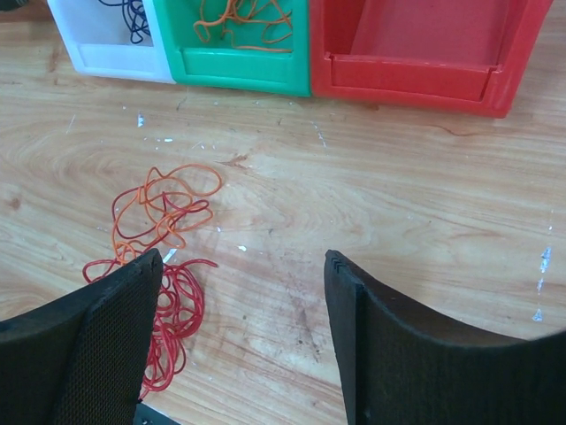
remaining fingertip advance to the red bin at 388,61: 0.136m.
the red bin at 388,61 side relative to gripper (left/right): Right.
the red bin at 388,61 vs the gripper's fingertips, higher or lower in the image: Higher.
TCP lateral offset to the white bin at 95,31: 0.151m left.
